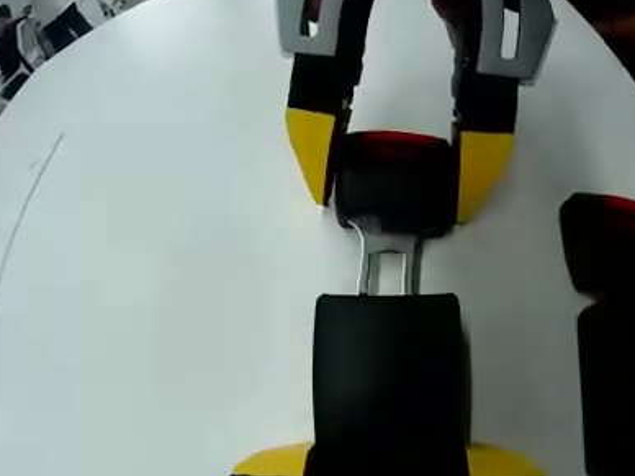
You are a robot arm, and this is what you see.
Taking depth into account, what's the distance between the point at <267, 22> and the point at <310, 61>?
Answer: 236 millimeters
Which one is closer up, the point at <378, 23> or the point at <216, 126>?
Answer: The point at <216, 126>
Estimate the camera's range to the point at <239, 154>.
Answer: 203 millimeters
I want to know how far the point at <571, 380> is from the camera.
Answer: 107 millimeters
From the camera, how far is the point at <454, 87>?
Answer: 118 millimeters
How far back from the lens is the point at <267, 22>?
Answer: 295 millimeters
